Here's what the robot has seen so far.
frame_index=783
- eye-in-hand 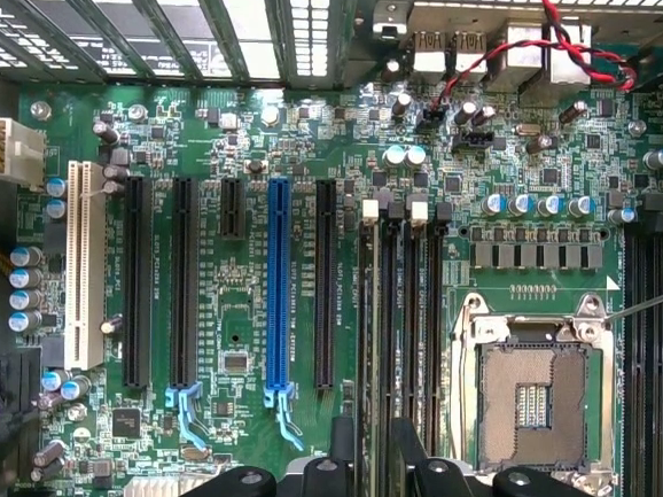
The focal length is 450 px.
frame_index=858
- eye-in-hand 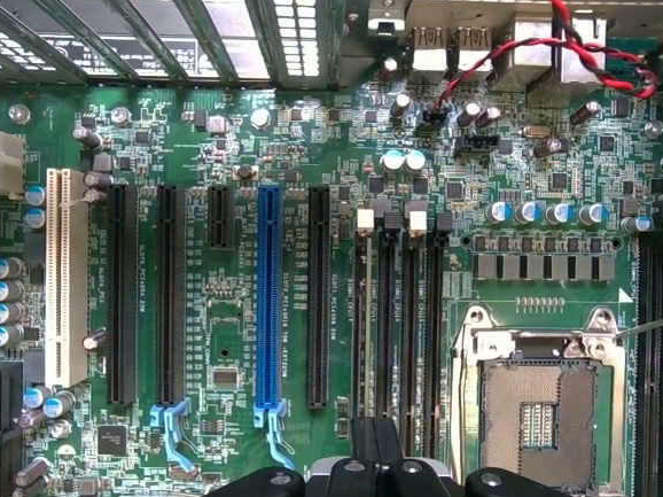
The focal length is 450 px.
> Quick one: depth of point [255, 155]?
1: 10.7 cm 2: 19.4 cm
2
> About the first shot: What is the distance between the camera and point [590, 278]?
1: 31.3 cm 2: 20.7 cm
2
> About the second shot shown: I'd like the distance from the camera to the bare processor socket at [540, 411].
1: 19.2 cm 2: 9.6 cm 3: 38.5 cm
1
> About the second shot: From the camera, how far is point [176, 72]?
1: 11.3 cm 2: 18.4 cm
2
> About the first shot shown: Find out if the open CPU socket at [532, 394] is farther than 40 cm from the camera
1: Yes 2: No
2
